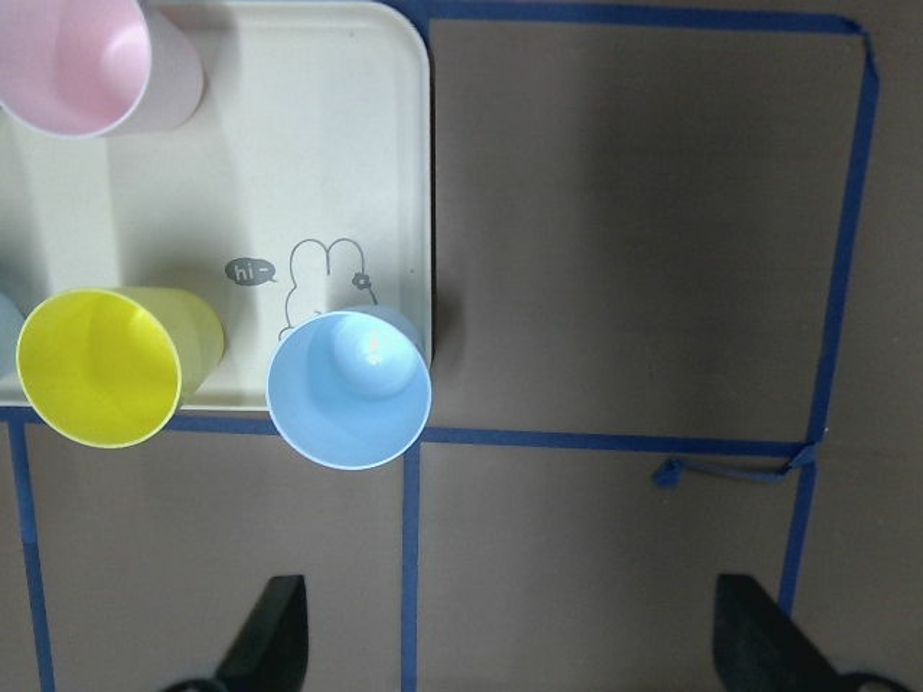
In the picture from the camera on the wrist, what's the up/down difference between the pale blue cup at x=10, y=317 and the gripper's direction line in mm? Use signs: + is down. -51
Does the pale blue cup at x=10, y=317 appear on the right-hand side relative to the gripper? no
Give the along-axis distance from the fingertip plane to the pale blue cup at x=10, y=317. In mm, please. 215
